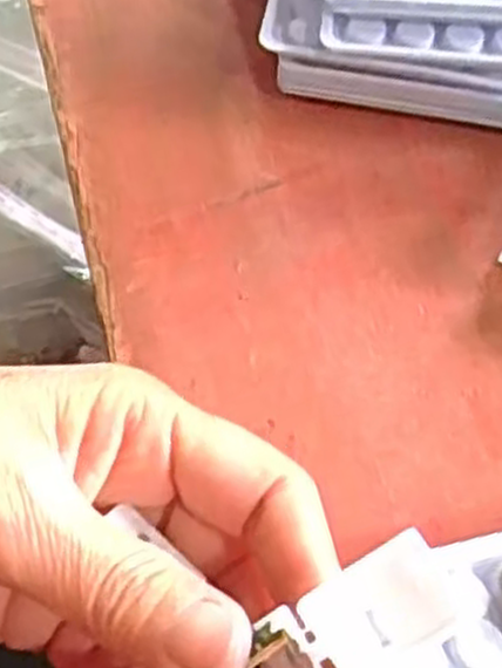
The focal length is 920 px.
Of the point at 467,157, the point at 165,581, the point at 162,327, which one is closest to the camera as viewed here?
the point at 165,581

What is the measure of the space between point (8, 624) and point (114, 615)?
4.6 cm

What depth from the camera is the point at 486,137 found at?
32.6 centimetres

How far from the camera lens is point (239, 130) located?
1.060ft

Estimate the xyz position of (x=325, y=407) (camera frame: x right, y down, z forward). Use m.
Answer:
(0.022, 0.022, 0.282)

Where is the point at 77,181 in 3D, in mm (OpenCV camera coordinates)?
(-60, -53, 312)

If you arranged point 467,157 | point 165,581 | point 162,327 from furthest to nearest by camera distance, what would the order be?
point 467,157 → point 162,327 → point 165,581

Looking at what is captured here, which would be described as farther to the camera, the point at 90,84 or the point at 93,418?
the point at 90,84

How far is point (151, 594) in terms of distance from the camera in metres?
0.182

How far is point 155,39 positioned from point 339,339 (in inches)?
5.38

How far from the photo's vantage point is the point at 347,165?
0.319 meters

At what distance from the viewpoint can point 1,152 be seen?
754 mm

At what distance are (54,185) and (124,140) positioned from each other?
0.424m

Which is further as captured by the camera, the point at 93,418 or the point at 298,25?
the point at 298,25

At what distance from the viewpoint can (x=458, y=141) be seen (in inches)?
12.78

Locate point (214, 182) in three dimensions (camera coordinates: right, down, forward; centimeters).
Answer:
(-1.3, -5.2, 31.4)

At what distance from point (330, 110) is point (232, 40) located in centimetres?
4.7

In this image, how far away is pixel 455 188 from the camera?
1.035 feet

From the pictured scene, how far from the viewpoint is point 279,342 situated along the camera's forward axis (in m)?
0.291

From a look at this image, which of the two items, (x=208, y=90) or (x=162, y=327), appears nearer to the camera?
(x=162, y=327)

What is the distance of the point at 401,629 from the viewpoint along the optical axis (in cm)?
17.9

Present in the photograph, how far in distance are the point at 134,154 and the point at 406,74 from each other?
9.7 centimetres

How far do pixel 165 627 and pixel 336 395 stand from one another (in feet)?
0.391
